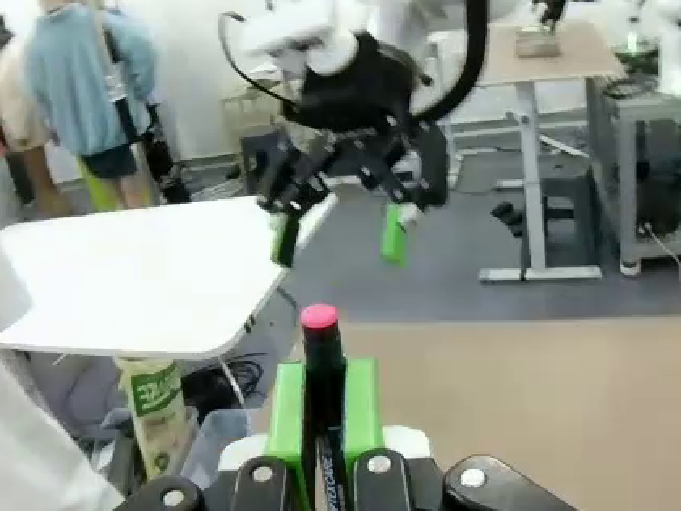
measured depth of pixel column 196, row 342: 87cm.
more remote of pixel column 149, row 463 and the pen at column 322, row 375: Pixel column 149, row 463.
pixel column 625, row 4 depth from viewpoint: 242cm.
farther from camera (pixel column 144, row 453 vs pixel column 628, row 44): Pixel column 628, row 44.
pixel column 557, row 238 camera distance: 257cm.
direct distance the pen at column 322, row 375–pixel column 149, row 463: 171cm.
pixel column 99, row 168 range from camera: 251cm.
